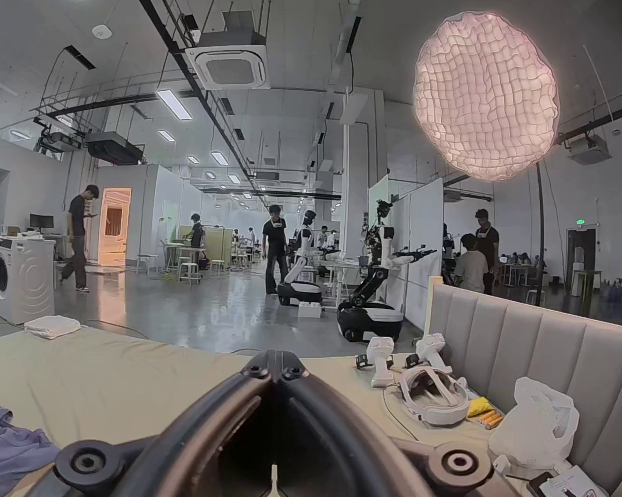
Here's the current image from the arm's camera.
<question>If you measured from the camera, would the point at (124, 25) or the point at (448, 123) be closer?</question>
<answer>point at (448, 123)</answer>
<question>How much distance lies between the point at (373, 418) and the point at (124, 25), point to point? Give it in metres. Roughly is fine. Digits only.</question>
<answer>6.6</answer>
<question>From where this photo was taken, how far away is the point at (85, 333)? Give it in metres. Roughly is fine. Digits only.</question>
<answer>0.9</answer>
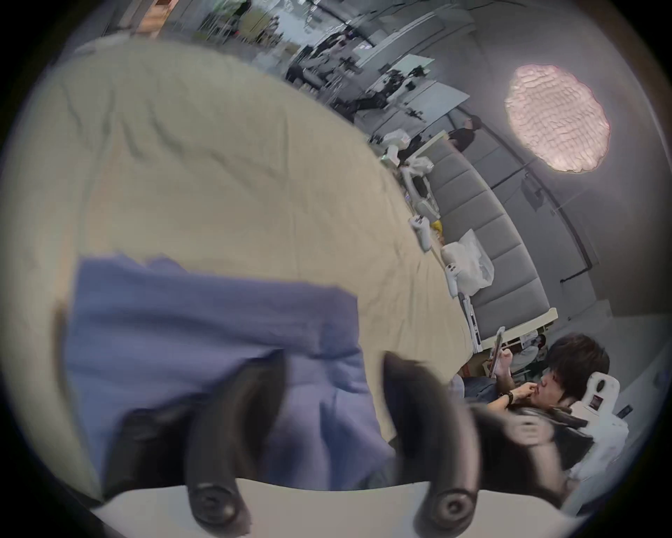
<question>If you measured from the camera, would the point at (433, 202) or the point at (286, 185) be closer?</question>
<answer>point at (286, 185)</answer>
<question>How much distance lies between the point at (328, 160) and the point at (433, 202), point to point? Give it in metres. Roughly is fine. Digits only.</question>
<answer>0.6</answer>
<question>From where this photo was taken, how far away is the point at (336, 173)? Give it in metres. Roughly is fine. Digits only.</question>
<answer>0.4</answer>
